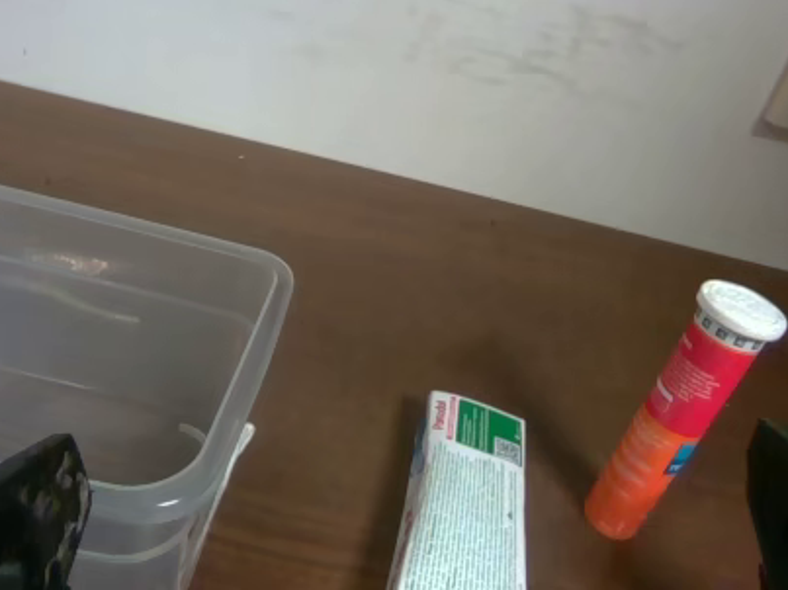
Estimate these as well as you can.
The along-axis distance from the fingertips to the white cap works out to 145 mm.
In this image, the white cap sits on the gripper's right.
